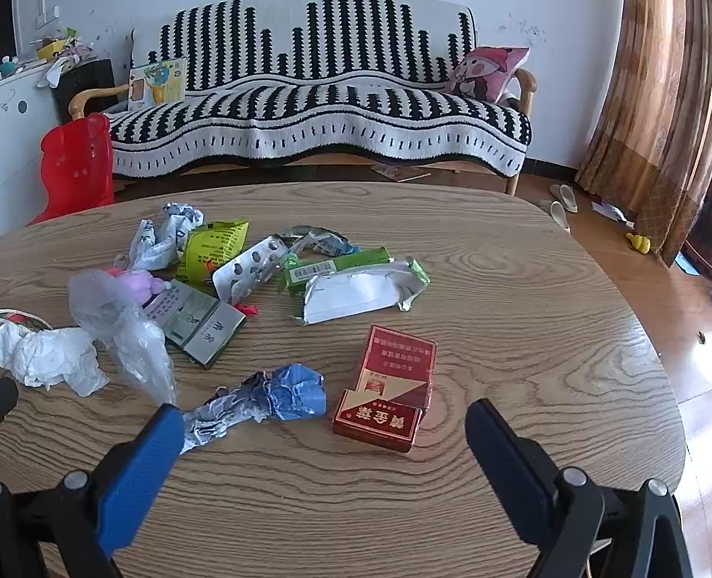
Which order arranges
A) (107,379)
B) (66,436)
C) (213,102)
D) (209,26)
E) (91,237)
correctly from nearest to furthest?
1. (66,436)
2. (107,379)
3. (91,237)
4. (213,102)
5. (209,26)

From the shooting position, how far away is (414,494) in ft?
0.639

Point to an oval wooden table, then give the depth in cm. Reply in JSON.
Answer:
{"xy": [520, 336], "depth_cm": 30.3}

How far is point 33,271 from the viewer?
349 millimetres

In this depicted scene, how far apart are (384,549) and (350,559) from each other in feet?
0.073

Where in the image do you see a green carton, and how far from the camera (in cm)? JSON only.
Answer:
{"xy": [352, 285], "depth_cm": 28.7}

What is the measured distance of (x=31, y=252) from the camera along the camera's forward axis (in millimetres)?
385

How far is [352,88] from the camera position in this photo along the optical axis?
1023 millimetres

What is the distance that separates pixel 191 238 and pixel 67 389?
0.193 metres

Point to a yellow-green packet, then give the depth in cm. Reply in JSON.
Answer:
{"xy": [211, 248], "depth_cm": 30.9}

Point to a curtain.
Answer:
(659,83)

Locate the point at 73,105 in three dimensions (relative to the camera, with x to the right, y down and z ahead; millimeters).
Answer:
(-1005, -707, 805)

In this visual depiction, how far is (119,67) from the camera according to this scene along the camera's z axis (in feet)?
4.055

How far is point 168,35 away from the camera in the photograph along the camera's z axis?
1087mm

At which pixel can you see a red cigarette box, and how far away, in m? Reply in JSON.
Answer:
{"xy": [387, 386], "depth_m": 0.234}

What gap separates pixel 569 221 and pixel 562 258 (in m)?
1.335

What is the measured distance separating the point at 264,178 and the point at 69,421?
4.016ft

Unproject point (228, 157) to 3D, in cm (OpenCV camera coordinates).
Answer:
(-38.3, -41.3, 96.0)

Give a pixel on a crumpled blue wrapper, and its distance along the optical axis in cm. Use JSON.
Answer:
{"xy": [261, 397], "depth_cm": 20.8}

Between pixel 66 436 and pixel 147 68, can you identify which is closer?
pixel 66 436

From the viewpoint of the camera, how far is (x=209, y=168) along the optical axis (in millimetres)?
983

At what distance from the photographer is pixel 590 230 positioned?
141.6 centimetres

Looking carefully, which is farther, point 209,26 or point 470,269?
point 209,26
